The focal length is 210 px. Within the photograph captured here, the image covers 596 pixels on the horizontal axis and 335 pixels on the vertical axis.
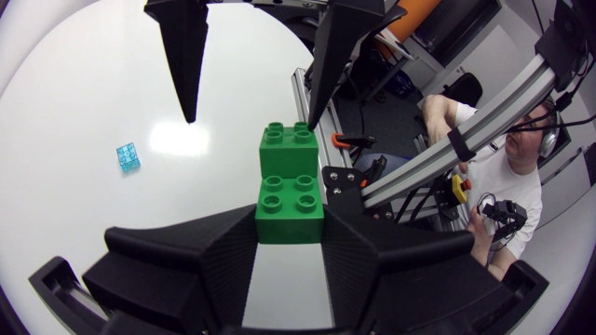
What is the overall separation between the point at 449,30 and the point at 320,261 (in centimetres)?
362.2

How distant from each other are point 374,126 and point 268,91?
168.7cm

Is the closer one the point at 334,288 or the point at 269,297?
the point at 334,288

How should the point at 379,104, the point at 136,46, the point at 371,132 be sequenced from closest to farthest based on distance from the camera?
the point at 136,46 → the point at 371,132 → the point at 379,104

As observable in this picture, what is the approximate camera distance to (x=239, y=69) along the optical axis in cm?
46.3

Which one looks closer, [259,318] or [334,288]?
[334,288]

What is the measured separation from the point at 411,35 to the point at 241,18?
109.14 inches

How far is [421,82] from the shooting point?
282.4 cm

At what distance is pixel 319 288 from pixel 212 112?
0.360 m

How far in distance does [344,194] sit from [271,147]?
222 millimetres

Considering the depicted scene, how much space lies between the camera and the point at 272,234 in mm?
96

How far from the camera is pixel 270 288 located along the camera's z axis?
10.24 inches

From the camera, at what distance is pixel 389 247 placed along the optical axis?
0.040 meters

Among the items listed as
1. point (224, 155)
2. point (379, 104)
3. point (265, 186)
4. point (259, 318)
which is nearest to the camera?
point (265, 186)

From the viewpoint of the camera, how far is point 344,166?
39.8 centimetres

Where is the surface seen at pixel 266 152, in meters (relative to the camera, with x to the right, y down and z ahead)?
(-0.012, 0.000, 0.119)

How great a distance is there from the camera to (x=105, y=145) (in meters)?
0.249

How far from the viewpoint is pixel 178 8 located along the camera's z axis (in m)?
0.086

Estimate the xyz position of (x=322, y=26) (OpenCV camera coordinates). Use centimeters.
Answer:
(2.1, -7.7, 11.3)

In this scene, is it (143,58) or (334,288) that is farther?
(143,58)

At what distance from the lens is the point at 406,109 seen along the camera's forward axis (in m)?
2.535

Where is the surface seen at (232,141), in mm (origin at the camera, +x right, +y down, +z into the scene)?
(-97, -16, 359)
